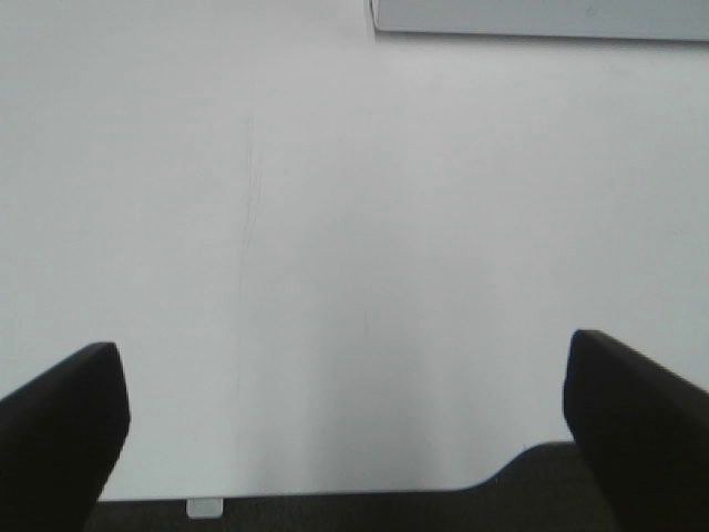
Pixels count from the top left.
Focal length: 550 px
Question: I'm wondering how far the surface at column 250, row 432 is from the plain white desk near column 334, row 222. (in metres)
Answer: 0.144 m.

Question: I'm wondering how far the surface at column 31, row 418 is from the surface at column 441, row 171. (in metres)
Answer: 0.338 m.

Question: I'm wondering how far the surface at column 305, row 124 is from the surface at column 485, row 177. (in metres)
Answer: 0.138 m.

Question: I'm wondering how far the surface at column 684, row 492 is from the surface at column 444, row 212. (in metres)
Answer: 0.301 m.

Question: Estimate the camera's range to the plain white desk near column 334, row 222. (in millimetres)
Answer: 372 mm.

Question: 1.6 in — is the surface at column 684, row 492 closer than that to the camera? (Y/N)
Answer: N.

